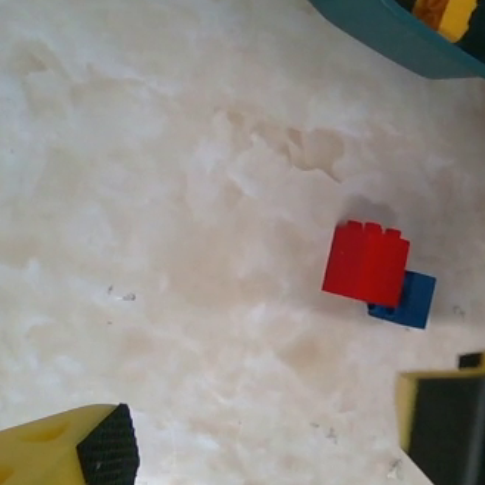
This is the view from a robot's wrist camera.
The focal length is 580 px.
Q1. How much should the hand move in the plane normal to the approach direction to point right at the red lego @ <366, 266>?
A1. 0.7 inches to the right and 3.3 inches down

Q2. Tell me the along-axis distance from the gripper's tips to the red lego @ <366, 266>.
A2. approx. 7.9 inches

